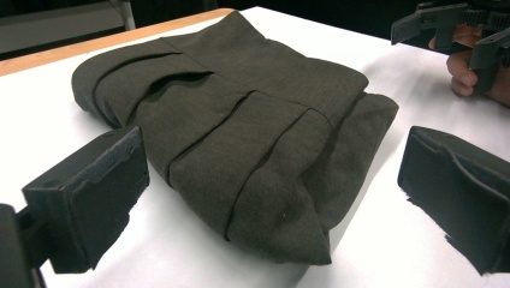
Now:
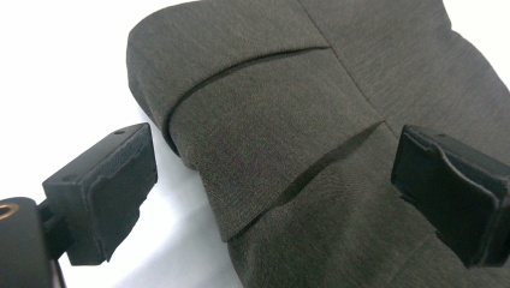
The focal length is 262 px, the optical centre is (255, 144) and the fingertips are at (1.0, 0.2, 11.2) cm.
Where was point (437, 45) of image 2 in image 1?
[256, 46]
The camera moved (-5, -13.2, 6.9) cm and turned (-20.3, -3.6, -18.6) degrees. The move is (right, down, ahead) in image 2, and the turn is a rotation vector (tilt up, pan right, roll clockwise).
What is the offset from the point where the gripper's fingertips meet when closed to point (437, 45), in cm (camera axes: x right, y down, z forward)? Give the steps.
Match in image 1: (256, 46)
Lens distortion: small
With the camera's turn undone = (256, 46) rotated by (20.3, 3.6, 18.6) degrees = (331, -71)
Disparity in y = -71 - 45 = -116 px
Pixels from centre = -71 - 144 = -215 px
Depth = (focal length * move down - pixels from centre * move ahead) / disparity = (262 * (-13.2) - (-215) * 6.9) / (-116) = (-3458.4 - (-1483.5)) / (-116) = -1974.9 / (-116) = 17.0 cm
Right of the camera: about 11.9 cm
Down from the camera: about -6.6 cm
Offset = (right, down, depth) - fingertips = (11.9, -6.6, 17.0) - (1.0, 0.2, 11.2) = (10.9, -6.8, 5.8) cm
Between the fingers? no
